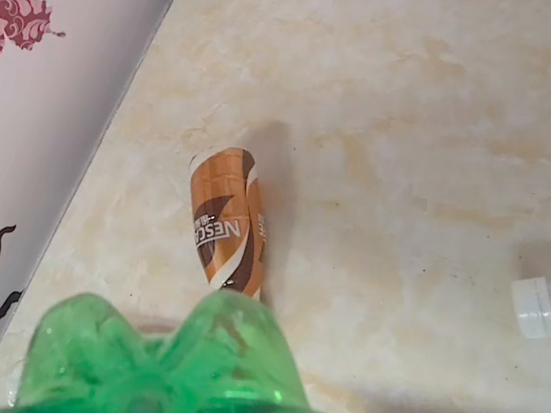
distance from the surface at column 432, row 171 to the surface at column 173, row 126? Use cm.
27.5
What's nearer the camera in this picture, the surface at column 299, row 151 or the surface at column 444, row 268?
surface at column 444, row 268
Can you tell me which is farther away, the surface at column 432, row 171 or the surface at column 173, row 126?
surface at column 173, row 126
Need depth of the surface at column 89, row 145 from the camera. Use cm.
69.3
